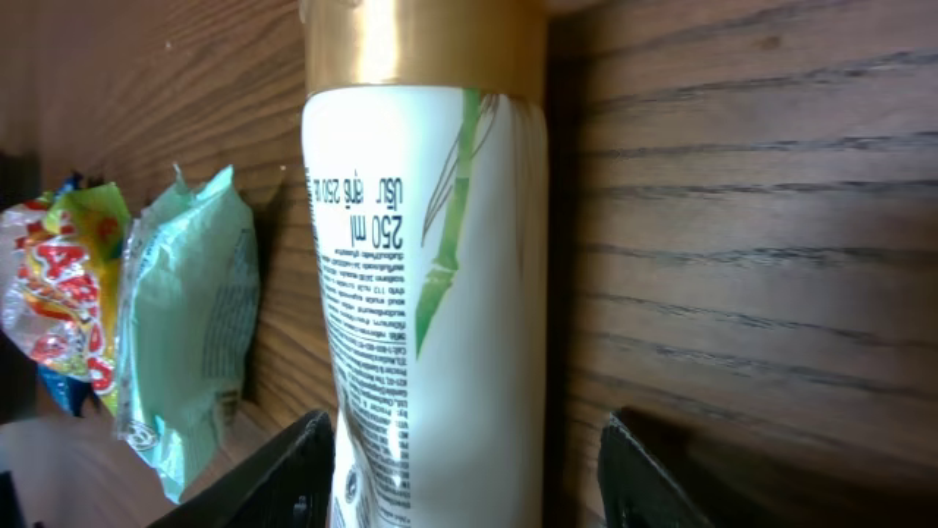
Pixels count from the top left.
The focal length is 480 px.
| L/R of the mint-green packet at [191, 280] w.r.t. gripper | left |
| viewer distance to the mint-green packet at [191, 280] | 17 centimeters |
